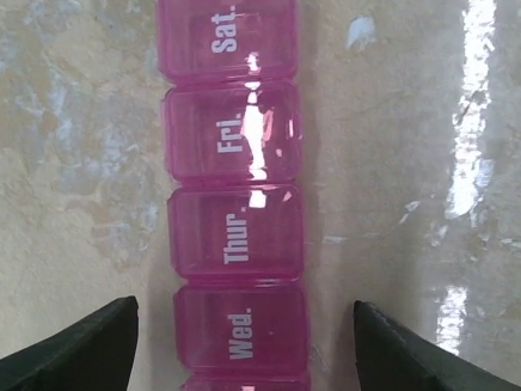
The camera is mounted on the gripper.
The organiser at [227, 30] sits 8.4 cm from the gripper's fingertips.
